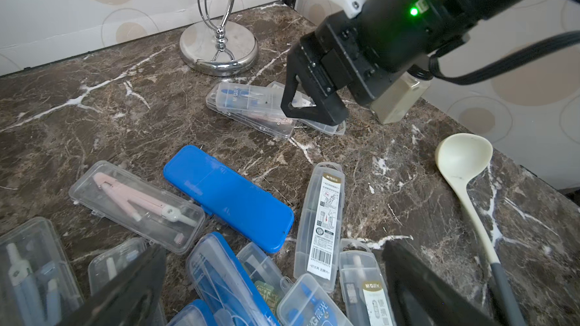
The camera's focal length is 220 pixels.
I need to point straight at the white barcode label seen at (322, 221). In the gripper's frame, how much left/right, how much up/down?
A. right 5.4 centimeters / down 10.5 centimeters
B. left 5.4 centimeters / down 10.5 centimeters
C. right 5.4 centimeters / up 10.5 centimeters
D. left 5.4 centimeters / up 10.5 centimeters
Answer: A.
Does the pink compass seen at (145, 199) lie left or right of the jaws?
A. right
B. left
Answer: B.
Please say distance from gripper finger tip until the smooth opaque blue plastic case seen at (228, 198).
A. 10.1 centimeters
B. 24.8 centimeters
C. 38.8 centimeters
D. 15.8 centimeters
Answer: D.
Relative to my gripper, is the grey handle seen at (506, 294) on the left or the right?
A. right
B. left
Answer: A.
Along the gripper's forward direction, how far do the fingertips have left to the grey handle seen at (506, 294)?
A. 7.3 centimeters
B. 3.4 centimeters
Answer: A.
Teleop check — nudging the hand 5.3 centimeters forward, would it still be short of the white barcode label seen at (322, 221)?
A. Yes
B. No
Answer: A.
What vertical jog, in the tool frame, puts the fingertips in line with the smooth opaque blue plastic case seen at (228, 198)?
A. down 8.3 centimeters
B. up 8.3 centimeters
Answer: A.
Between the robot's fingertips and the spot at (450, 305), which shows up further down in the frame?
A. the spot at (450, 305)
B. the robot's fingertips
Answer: A.
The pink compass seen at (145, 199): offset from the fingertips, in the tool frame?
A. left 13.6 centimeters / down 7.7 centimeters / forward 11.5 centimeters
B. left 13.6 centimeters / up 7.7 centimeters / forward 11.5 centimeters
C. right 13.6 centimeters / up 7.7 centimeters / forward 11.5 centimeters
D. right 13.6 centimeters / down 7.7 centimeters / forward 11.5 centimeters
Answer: A.
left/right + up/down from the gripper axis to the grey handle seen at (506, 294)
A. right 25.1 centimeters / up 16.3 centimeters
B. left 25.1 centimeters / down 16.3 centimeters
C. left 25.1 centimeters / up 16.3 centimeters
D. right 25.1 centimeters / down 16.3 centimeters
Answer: D.
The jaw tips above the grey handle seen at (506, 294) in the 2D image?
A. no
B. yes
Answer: B.
